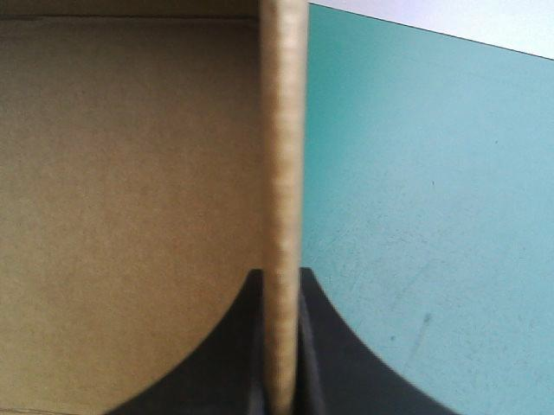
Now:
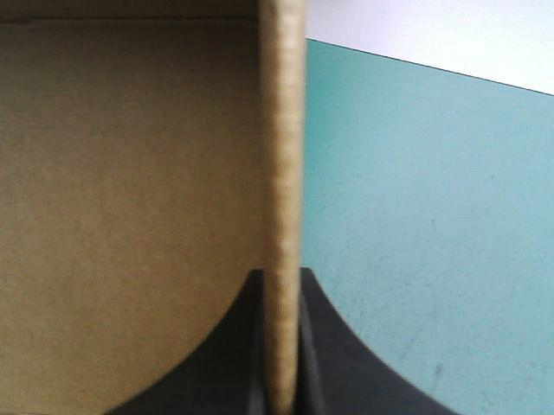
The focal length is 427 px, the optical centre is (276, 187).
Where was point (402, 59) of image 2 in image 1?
[415, 25]
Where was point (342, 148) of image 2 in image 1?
[350, 112]
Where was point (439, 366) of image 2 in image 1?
[428, 315]
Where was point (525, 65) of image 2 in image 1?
[540, 31]
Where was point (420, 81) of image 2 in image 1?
[432, 47]
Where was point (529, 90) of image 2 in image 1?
[543, 56]
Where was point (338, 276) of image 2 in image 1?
[337, 231]
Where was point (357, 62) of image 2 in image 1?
[370, 29]
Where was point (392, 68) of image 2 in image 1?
[405, 35]
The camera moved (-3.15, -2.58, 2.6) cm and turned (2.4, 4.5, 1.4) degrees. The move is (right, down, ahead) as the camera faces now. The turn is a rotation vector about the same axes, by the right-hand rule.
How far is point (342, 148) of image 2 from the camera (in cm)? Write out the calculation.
Same point in image 1: (350, 112)
Lens distortion: small
Without the rotation = (350, 112) rotated by (-2.4, -4.5, -1.4) degrees = (314, 130)
Parallax in x = 314 - 342 = -28 px
Pixels from centre = 314 - 276 = 38 px
Depth = (focal length · move right - pixels from centre · move ahead) / parallax = (427 · (-3.15) - 38 · 2.6) / (-28) = (-1345.05 - 98.8) / (-28) = -1443.85 / (-28) = 51.6 cm
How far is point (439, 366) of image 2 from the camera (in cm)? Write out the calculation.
Same point in image 1: (428, 315)
Lens distortion: small
Without the rotation = (428, 315) rotated by (-2.4, -4.5, -1.4) degrees = (396, 328)
Parallax in x = 396 - 439 = -43 px
Pixels from centre = 396 - 276 = 120 px
Depth = (focal length · move right - pixels from centre · move ahead) / parallax = (427 · (-3.15) - 120 · 2.6) / (-43) = (-1345.05 - 312) / (-43) = -1657.05 / (-43) = 38.5 cm
